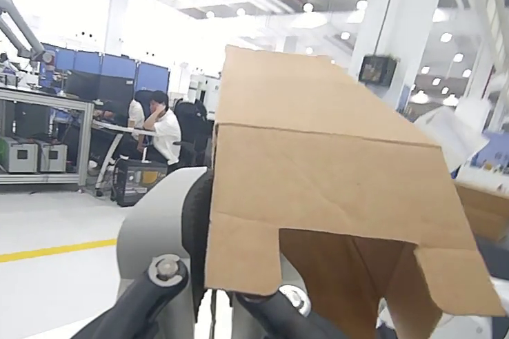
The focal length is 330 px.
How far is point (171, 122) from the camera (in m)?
3.527
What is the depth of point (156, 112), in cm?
343.2
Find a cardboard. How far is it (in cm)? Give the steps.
Location: (490, 211)
Edges: (485, 237), (498, 192)
Apparent span = √((498 − 485)² + (237 − 192)²) = 47 px
Actual span ≈ 14.1 cm
Depth = focal length × actual span / apparent span = 330 × 14.1 / 47 = 99.0 cm
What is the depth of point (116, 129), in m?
3.156
